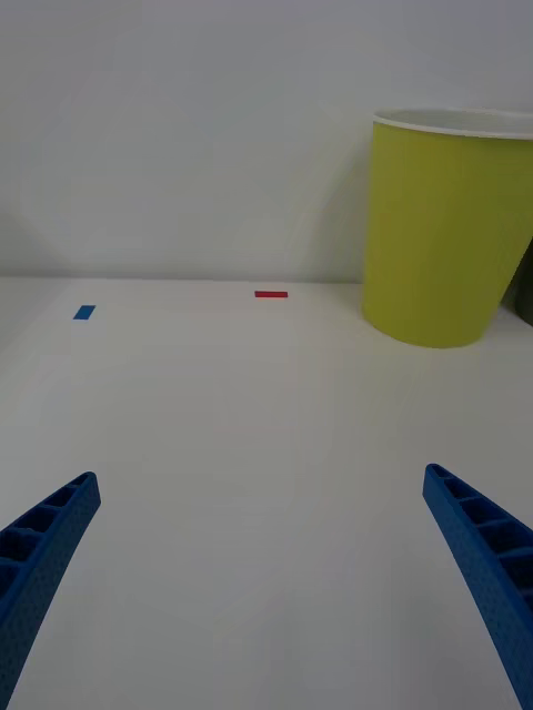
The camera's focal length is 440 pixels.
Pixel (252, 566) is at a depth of 28 cm.
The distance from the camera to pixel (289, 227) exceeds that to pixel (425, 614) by 35 cm.
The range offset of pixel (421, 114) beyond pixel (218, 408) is 11 cm.
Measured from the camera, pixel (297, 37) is 48 cm away.
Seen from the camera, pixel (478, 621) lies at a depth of 26 cm.
